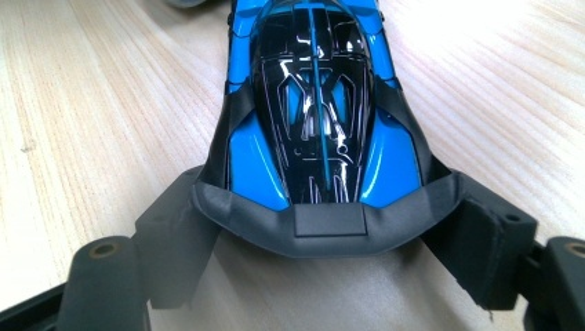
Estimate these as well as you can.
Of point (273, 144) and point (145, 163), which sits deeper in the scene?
Point (145, 163).

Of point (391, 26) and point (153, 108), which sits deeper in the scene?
Point (391, 26).

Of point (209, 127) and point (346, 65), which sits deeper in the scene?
Point (209, 127).

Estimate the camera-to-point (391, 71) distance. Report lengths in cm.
10.8 cm.

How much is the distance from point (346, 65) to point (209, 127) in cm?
6.3 cm.

